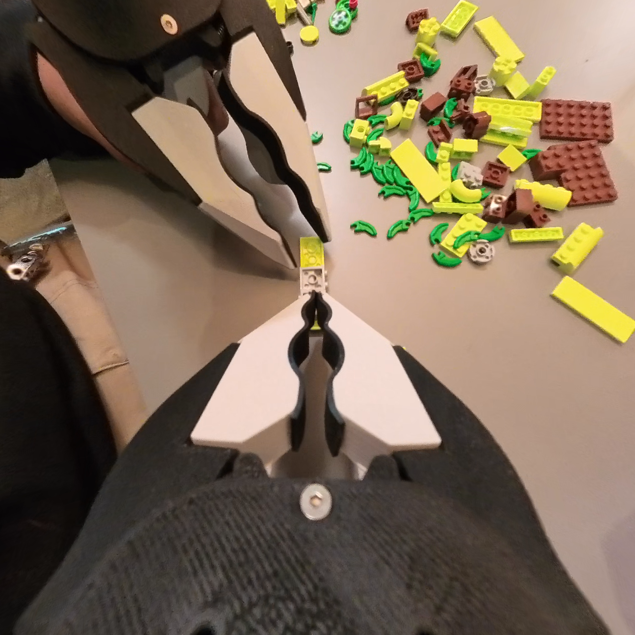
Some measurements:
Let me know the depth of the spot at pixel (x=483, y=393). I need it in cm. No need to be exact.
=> 16 cm
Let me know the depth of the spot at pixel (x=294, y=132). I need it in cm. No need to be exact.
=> 14 cm
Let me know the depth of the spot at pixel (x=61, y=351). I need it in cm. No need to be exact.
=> 17 cm
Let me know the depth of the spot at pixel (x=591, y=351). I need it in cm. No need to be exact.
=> 17 cm
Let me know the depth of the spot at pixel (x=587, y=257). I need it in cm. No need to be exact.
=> 18 cm
